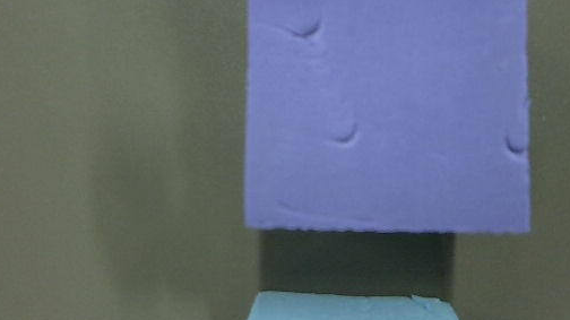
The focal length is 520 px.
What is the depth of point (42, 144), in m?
0.177
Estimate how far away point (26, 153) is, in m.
0.177
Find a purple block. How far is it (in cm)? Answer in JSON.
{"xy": [387, 118], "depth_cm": 11.3}
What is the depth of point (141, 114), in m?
0.176
